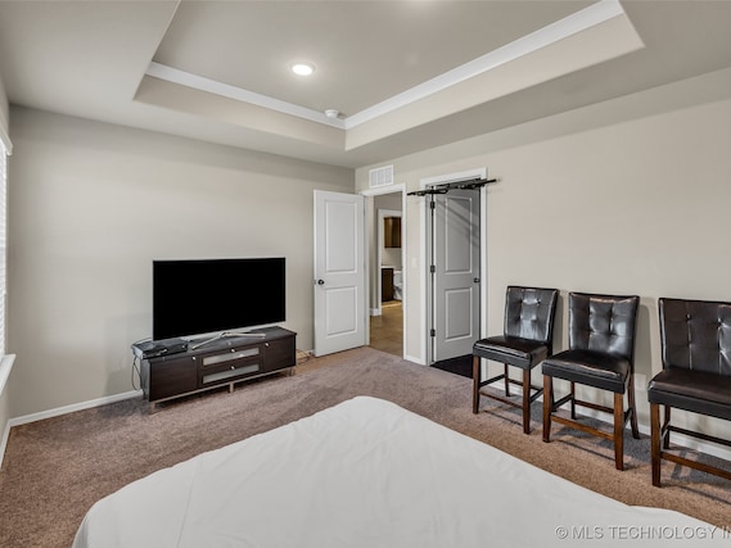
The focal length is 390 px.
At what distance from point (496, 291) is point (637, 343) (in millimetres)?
1189

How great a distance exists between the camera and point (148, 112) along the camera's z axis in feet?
10.3

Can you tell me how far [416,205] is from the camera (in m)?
4.42

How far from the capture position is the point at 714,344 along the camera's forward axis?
89.3 inches

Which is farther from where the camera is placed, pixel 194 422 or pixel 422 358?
pixel 422 358

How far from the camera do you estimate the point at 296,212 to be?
464cm

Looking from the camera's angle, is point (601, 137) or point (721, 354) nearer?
point (721, 354)

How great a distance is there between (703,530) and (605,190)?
8.24 ft

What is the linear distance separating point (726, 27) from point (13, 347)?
4.93 m

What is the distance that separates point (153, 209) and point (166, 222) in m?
0.15

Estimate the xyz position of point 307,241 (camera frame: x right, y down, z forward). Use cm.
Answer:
(-69, -39, 476)

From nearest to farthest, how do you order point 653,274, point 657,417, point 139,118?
point 657,417 → point 653,274 → point 139,118

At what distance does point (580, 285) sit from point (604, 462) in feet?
4.23

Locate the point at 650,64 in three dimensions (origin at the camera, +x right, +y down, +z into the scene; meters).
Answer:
(1.70, -1.25, 2.29)

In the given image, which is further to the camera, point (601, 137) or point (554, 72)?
point (601, 137)

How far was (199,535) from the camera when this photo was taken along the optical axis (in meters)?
0.99

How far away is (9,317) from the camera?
3.02 m

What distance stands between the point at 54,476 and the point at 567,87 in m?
3.98

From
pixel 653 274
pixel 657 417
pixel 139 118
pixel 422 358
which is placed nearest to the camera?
pixel 657 417

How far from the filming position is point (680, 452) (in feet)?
8.07

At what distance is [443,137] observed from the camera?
12.3 ft

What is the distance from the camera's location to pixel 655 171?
2632 mm

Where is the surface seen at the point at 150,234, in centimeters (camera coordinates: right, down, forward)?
(-194, -36, 364)
